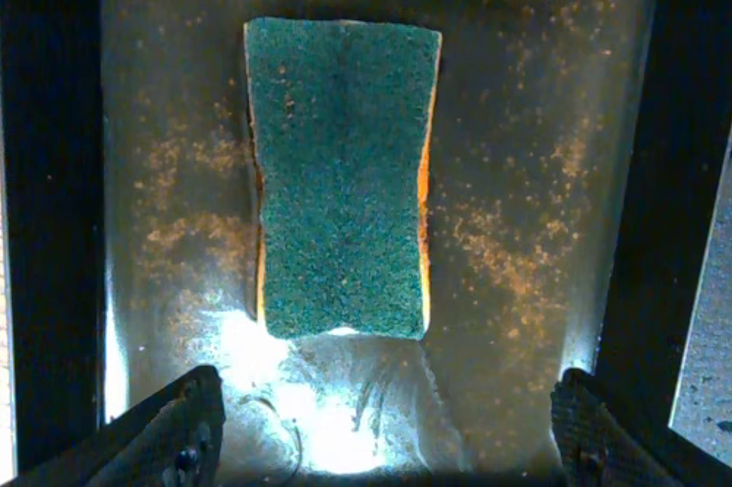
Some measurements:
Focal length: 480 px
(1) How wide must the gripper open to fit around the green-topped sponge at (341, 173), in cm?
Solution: Just about 4.6 cm.
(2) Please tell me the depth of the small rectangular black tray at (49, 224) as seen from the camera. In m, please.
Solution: Around 0.125 m.
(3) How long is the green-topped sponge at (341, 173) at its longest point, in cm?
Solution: 8.5 cm end to end.
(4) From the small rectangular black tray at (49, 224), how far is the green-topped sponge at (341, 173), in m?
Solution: Just about 0.079 m.
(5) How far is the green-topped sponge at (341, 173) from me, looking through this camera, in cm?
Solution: 13.0 cm, roughly.
